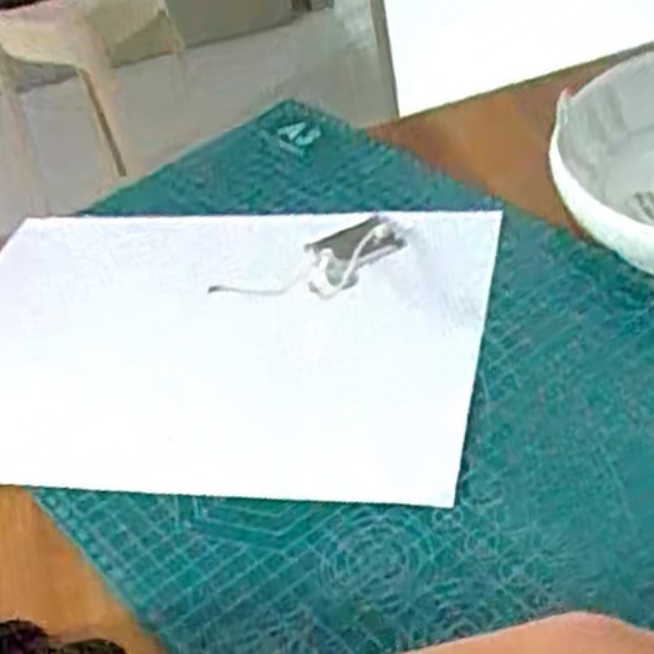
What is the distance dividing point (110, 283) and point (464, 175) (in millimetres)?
244

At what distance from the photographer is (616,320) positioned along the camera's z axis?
0.463 m

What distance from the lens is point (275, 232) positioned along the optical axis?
57.2 cm

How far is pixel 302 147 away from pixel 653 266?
24.7cm

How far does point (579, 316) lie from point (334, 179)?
22.5 cm

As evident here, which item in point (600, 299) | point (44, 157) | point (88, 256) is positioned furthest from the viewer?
point (88, 256)

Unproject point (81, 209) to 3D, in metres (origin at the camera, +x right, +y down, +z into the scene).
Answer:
(-0.150, -0.070, 0.628)

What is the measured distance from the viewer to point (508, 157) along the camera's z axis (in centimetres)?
66.9

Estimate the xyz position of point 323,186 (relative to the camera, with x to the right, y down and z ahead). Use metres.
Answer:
(-0.002, -0.088, 0.642)

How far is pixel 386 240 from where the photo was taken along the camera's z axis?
0.532 metres

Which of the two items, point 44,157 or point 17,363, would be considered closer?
point 44,157

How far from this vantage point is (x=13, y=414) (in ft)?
2.306

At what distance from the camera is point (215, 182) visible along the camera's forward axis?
638 mm

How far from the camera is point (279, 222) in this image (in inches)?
22.54

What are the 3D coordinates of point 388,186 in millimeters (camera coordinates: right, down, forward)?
(41, -92, 661)

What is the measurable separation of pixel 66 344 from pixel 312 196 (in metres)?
0.183

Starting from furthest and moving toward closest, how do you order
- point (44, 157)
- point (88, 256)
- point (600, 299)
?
point (88, 256), point (44, 157), point (600, 299)

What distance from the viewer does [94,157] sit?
552mm

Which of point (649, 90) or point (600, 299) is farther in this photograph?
point (649, 90)

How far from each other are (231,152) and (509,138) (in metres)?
0.181

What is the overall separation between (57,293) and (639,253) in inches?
13.75

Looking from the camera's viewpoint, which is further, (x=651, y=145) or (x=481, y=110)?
(x=481, y=110)

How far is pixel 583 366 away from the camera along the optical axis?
0.449 m
